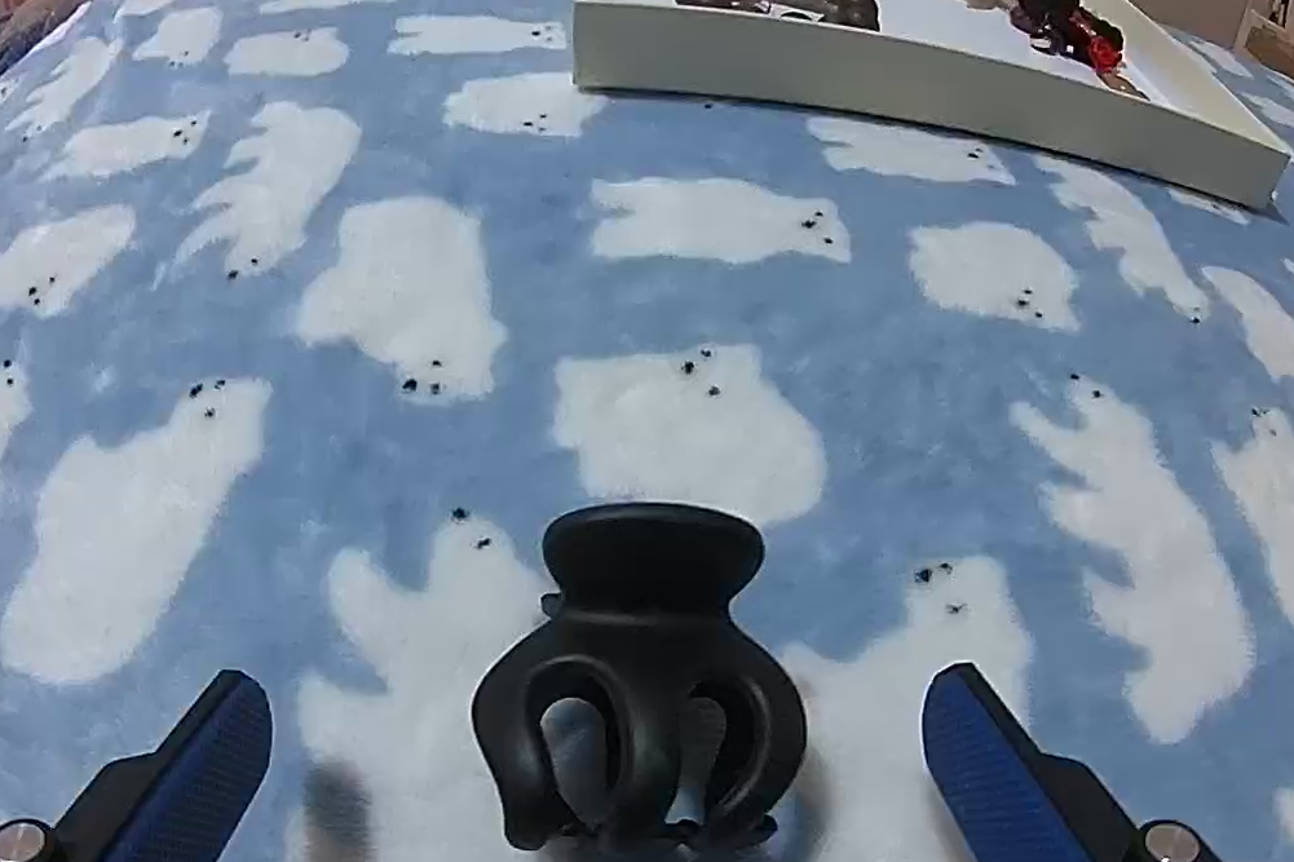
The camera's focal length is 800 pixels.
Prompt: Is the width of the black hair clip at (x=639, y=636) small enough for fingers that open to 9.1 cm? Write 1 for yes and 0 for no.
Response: 1

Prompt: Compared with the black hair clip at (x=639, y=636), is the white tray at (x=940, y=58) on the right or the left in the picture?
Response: Right

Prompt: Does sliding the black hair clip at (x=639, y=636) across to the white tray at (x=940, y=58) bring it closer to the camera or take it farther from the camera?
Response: Farther

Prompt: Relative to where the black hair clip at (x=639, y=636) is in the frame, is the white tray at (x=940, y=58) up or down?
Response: Up

